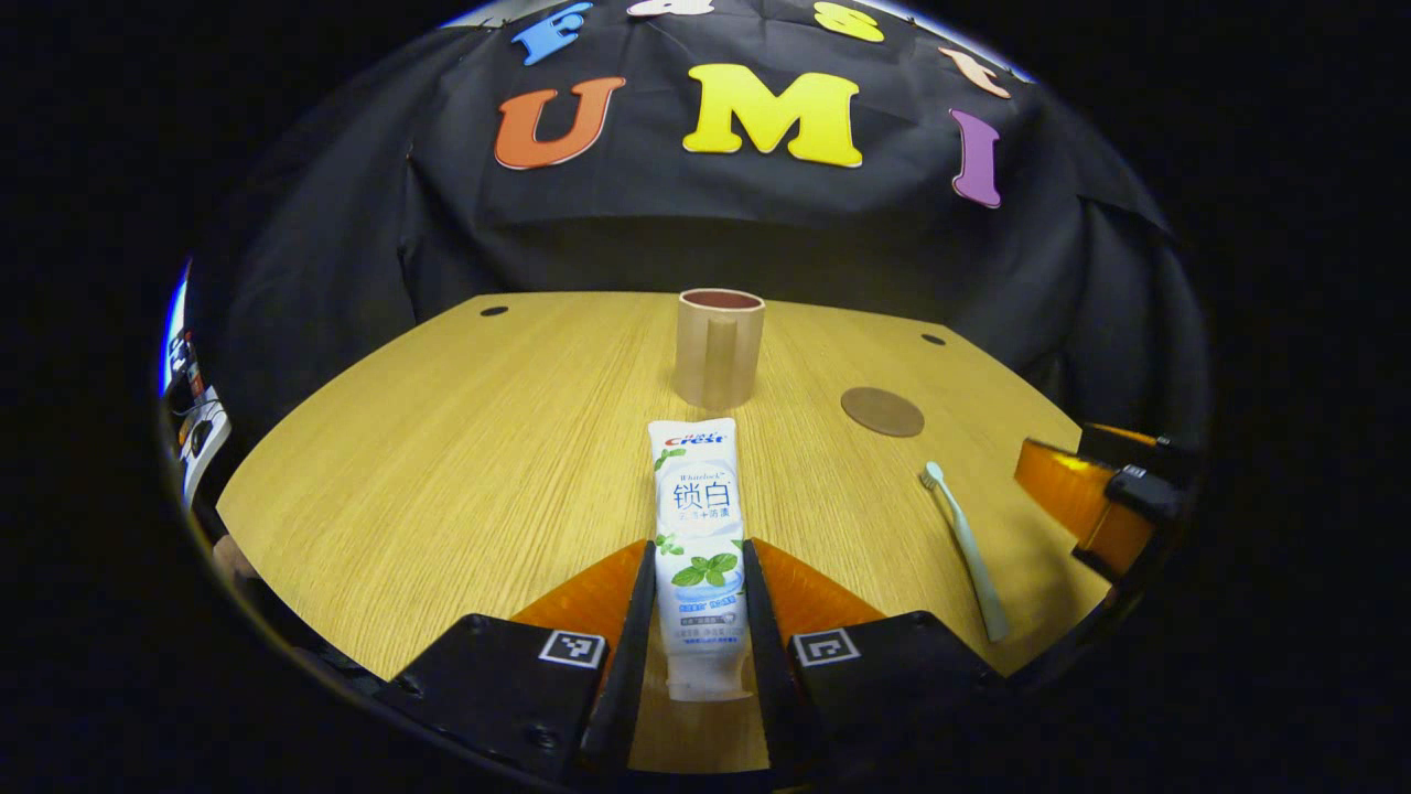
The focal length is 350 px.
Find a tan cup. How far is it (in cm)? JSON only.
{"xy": [718, 312], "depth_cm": 25.2}
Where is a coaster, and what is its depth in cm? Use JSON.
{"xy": [874, 406], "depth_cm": 32.3}
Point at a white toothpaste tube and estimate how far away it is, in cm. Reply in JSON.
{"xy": [692, 444], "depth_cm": 16.4}
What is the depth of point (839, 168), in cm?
47.5
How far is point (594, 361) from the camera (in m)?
0.373
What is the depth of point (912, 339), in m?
0.542
